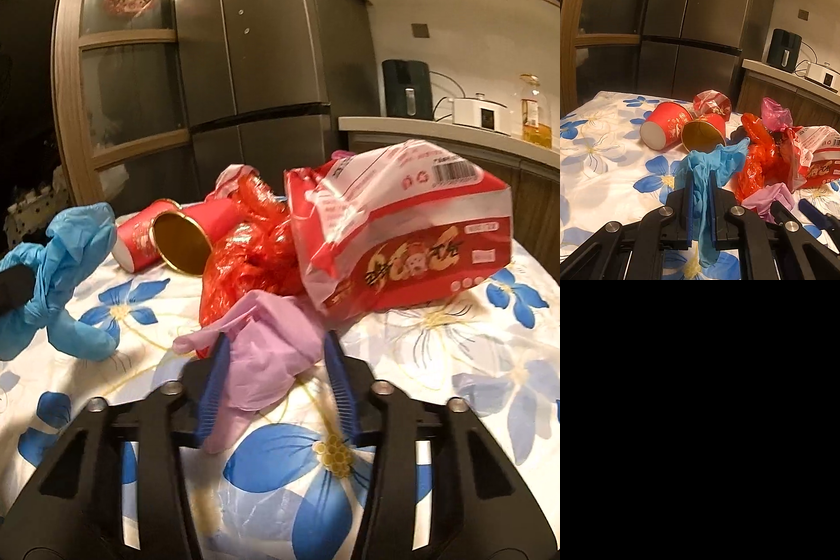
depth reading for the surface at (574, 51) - 713 millimeters
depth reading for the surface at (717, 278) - 127 millimeters
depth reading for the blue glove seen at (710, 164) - 127 millimeters
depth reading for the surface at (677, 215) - 80 millimeters
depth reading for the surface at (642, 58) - 1103 millimeters
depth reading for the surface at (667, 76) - 1051 millimeters
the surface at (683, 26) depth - 867 millimeters
